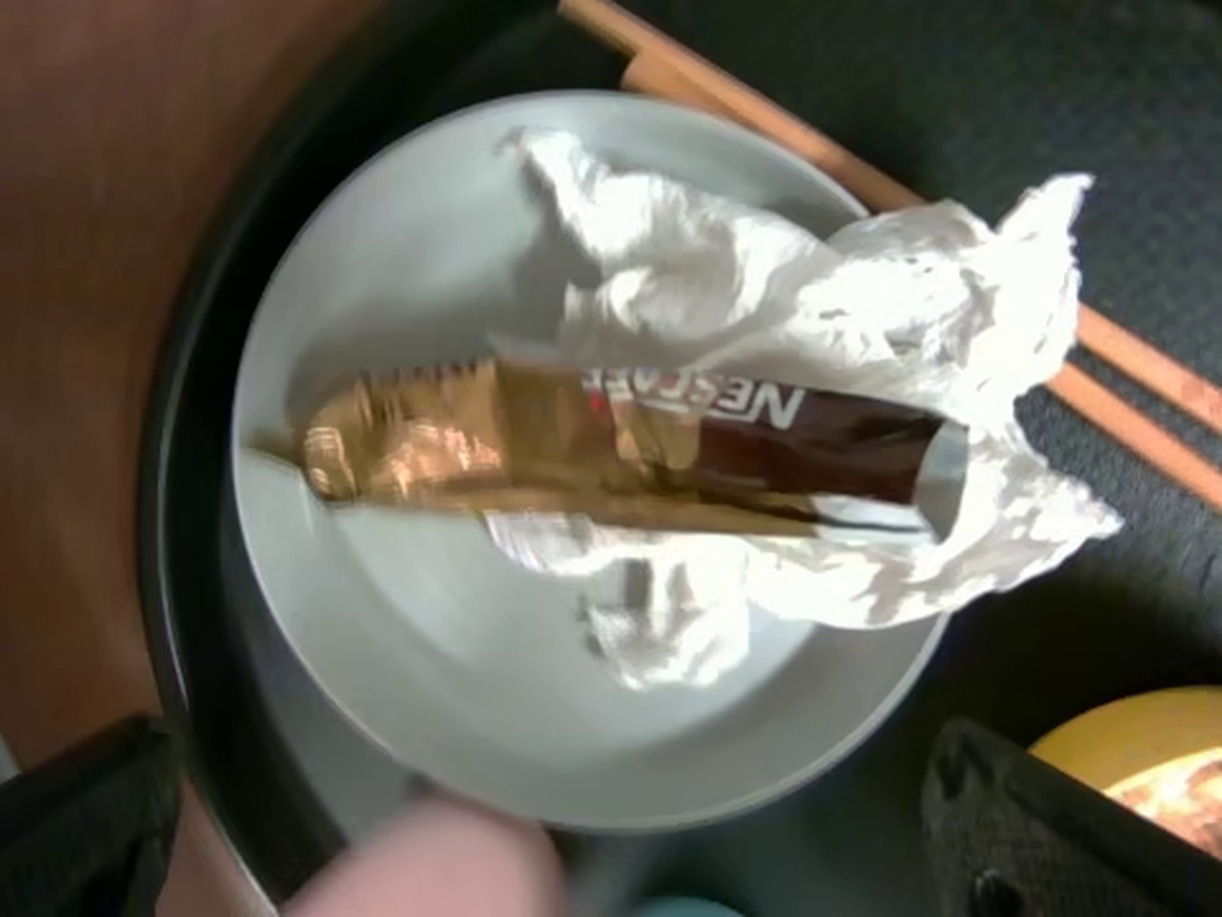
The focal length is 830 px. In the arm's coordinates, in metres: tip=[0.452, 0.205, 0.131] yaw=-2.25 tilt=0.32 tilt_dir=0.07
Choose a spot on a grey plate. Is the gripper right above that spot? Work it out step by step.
Grey plate: pixel (428, 266)
Spot straight below the gripper: (642, 534)
Error right in the image ≈ -0.059 m
Error up in the image ≈ 0.059 m
Image right, in the arm's axes = (cos(yaw), sin(yaw)) = (cos(-2.25), sin(-2.25)) = (-0.628, -0.778)
Image up, in the arm's axes = (-sin(yaw), cos(yaw)) = (0.778, -0.628)
Move = error right × image right + error up × image up = -0.059 × (-0.628, -0.778) + 0.059 × (0.778, -0.628) = (0.083, 0.009) m
Target = tip + move = (0.452, 0.205) + (0.083, 0.009) = (0.535, 0.214) m
Distance to move = √(0.083² + 0.009²) = 0.083 m
Lined up (within 0.02 m)? 0.083 ≥ 0.02, so no
